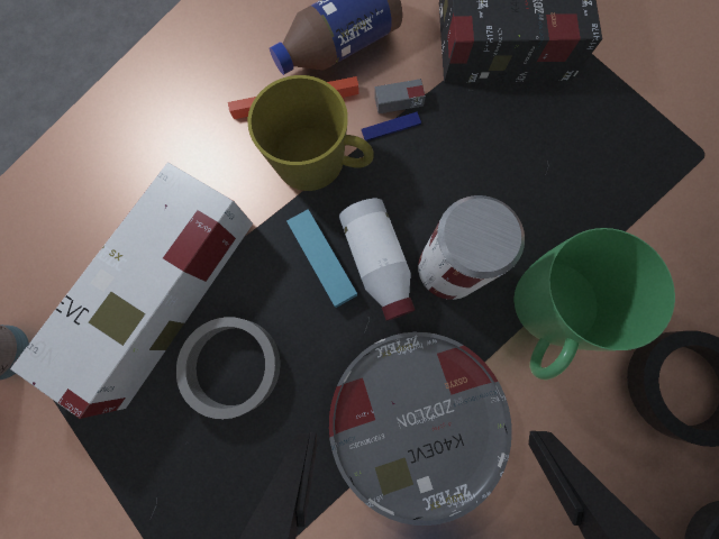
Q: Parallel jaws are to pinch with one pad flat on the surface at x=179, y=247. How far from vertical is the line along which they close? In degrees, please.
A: 0°
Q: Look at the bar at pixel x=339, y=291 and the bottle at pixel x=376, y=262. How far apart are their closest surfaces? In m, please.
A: 0.010m
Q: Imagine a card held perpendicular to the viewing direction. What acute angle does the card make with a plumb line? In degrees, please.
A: 78°
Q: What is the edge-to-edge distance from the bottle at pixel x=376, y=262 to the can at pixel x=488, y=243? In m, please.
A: 0.012m
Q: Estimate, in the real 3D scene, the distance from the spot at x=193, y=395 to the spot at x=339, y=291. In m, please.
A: 0.168m
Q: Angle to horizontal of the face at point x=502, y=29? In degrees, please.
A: 0°
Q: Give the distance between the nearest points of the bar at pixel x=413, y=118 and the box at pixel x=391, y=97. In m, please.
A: 0.008m
